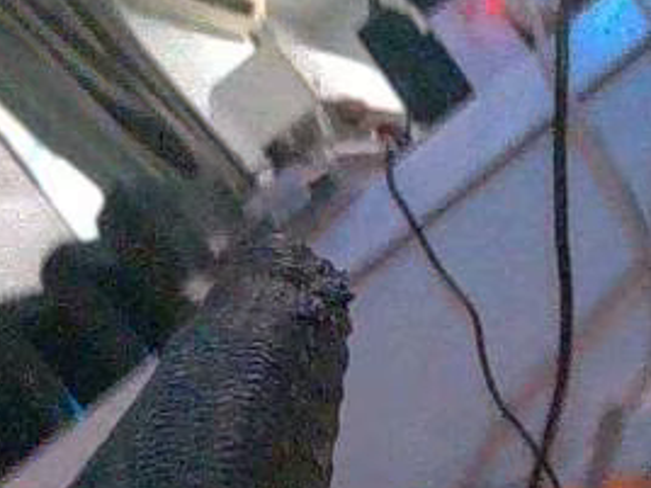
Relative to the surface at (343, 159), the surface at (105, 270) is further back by 150mm.
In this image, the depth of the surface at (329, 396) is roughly 94mm.
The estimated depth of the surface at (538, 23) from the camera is 521mm.
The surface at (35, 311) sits 701mm from the camera.
